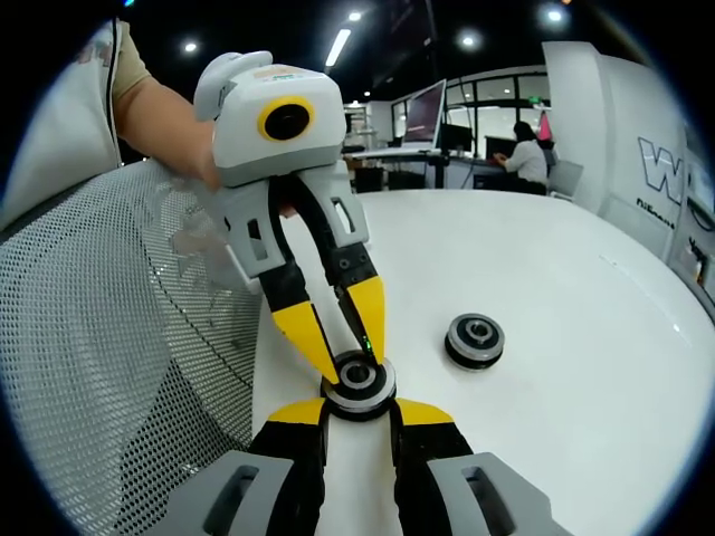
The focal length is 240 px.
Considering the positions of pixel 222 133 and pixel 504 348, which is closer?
pixel 222 133

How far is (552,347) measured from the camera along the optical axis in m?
0.14

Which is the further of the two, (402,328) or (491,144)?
(491,144)

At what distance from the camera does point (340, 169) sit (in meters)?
0.13

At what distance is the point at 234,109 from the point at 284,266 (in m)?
0.08

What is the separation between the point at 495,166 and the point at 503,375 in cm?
214.2

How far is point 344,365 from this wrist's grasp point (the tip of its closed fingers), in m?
0.02

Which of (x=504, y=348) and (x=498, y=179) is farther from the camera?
(x=498, y=179)

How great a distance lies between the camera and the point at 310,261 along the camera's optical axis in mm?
280

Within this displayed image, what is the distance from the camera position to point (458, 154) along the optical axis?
6.855 feet

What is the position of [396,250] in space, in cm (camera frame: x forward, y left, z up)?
(29.2, -4.5, 4.2)

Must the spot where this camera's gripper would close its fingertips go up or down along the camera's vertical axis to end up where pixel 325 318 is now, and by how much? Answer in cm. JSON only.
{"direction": "up", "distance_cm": 3.3}

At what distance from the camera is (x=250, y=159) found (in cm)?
8.6

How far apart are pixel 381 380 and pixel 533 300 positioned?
0.604 ft

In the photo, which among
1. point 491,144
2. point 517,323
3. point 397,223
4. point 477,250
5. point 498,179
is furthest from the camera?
point 491,144

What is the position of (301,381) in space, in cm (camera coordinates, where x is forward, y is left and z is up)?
(14.3, 3.9, -6.4)

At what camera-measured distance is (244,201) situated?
0.360ft

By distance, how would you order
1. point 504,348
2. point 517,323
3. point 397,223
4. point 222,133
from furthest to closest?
point 397,223
point 517,323
point 504,348
point 222,133

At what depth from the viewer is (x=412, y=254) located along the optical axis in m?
0.28

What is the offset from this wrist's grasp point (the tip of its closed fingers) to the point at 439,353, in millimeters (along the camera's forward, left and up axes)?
(31, -52, 13)

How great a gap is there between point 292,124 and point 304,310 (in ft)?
0.29

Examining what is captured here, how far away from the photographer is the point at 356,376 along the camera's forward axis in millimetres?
124

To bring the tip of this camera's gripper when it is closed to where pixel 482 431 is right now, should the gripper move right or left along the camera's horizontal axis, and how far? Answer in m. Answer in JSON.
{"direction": "right", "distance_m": 0.066}

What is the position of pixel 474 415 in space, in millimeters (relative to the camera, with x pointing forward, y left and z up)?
(113, -68, -78)

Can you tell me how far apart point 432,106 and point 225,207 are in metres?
0.73

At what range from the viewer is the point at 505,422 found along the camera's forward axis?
10.4 cm

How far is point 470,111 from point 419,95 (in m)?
3.57
